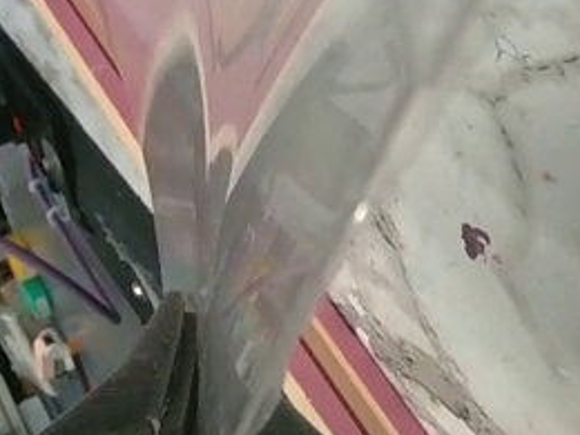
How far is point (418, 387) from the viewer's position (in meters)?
0.223

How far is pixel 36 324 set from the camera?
0.999 meters

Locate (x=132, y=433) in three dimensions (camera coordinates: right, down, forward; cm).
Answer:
(-1.6, 2.2, 8.7)

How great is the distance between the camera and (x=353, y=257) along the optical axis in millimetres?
224

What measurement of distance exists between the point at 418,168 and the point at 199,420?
9.8 cm

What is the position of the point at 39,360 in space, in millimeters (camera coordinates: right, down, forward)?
(-296, 168, 1018)

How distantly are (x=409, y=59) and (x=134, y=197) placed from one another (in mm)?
267

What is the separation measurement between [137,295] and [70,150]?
0.091 meters

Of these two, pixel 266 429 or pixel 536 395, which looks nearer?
pixel 266 429

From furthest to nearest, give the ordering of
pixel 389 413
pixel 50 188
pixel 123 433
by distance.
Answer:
1. pixel 50 188
2. pixel 389 413
3. pixel 123 433

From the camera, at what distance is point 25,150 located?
0.656 m

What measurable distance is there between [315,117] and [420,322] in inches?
2.12

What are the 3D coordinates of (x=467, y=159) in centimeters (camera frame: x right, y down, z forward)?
(3.2, -1.1, 16.2)

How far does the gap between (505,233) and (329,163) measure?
0.183 ft

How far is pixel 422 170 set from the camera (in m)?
0.177

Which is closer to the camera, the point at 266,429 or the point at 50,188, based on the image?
the point at 266,429

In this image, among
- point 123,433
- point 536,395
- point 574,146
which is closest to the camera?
point 123,433

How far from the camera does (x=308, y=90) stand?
201 millimetres

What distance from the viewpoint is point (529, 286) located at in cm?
16.2

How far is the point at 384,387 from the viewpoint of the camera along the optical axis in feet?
0.765

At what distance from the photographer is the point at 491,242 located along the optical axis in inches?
6.56

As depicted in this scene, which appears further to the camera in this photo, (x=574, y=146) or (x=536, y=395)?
(x=536, y=395)

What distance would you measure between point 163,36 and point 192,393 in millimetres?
193
